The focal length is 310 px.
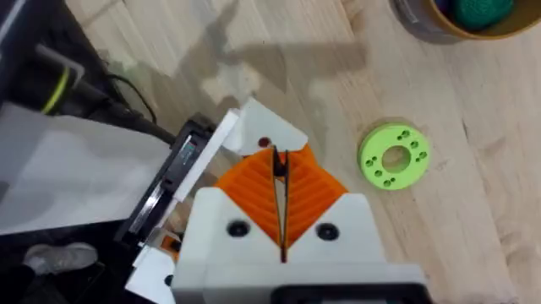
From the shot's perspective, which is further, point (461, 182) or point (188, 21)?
point (461, 182)

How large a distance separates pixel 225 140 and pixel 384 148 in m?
0.243

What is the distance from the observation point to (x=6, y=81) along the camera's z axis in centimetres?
8.8

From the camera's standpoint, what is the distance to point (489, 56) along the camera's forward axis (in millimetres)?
378

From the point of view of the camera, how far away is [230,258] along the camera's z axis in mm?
105

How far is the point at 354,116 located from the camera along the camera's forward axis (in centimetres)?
39.6

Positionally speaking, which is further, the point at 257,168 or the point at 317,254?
the point at 257,168

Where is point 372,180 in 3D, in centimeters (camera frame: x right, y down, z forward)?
(12.7, 4.2, 40.1)

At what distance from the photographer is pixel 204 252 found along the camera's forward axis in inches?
4.26

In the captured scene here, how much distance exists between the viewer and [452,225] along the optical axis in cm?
44.4

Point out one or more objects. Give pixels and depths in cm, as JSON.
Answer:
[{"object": "bucket", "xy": [461, 19], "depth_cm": 31.6}, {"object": "disc", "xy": [393, 156], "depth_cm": 40.8}]

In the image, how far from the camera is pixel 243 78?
38.1cm

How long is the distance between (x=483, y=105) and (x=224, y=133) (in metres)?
0.359

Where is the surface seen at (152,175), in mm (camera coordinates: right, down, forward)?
(-79, 18, 200)

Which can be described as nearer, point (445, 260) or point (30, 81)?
point (30, 81)

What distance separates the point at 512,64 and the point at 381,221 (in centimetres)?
25.9

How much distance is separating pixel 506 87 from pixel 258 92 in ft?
1.027

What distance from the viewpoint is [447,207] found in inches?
17.15
